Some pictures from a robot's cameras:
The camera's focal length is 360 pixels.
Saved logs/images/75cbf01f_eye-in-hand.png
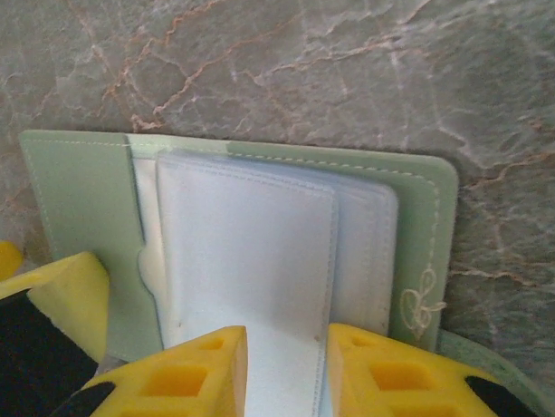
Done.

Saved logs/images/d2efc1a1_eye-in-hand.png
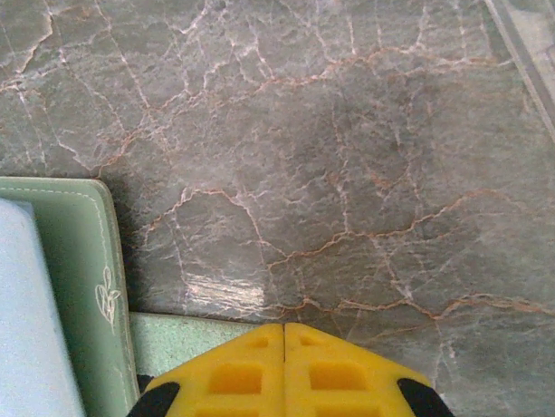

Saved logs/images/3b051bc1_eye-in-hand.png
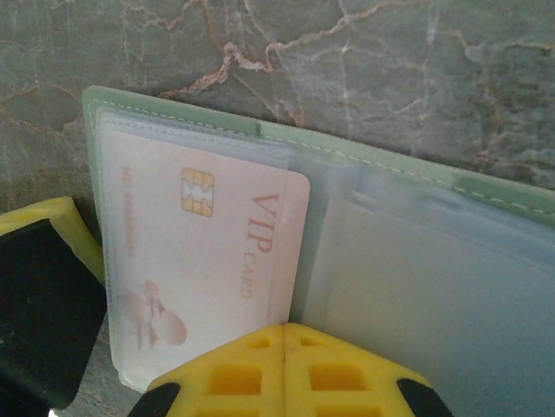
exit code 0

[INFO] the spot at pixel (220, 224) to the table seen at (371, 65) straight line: 0.06 m
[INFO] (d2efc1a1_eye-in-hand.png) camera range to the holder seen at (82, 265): 0.11 m
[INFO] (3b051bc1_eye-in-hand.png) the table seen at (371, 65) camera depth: 0.07 m
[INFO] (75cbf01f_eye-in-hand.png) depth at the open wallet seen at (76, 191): 0.14 m
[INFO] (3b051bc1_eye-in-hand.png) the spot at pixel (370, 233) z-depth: 0.08 m
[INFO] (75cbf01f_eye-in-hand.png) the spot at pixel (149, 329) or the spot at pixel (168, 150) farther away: The spot at pixel (149, 329)
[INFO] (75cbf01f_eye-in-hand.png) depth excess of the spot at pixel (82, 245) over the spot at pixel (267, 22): 0.07 m
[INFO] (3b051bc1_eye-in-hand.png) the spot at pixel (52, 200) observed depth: 0.13 m
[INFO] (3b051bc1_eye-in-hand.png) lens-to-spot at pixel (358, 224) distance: 0.08 m
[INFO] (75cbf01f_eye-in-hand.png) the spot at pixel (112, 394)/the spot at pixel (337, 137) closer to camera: The spot at pixel (112, 394)
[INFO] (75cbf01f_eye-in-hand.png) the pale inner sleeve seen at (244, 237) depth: 0.10 m
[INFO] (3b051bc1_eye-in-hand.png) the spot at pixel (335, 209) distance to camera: 0.08 m
